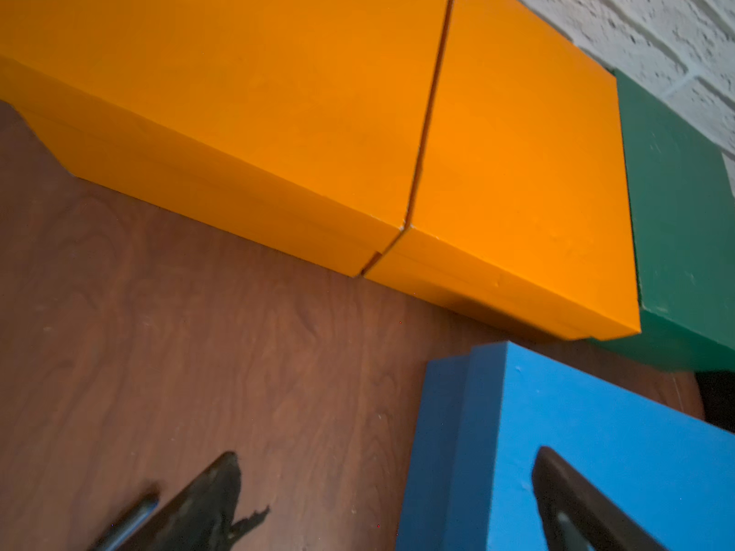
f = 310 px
Operator: If a hand at the photo's centre retreats from the orange box at (513, 245), does it go left or right? Answer in JSON.
Robot: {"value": "left"}
Operator: Which border of the image, right or left, is farther from the orange box at (513, 245)? Answer in JSON.
Robot: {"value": "left"}
